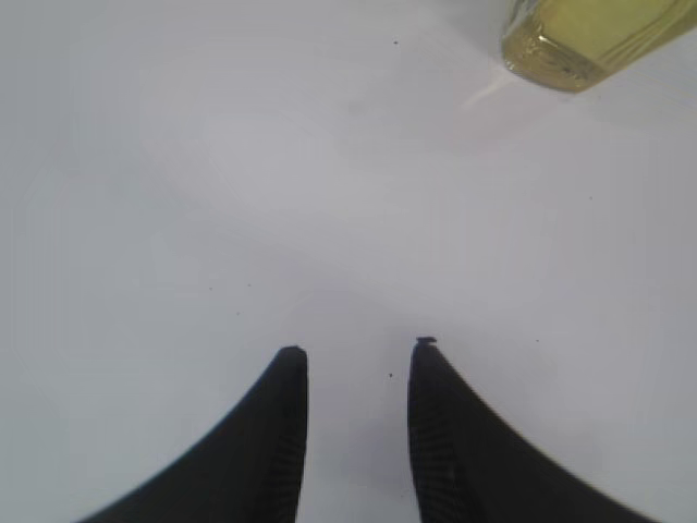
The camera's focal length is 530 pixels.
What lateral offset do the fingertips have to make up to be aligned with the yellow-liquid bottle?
0.103 m to the right

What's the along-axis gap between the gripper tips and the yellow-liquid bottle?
about 0.184 m

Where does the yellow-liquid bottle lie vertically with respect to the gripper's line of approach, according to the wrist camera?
0.069 m up

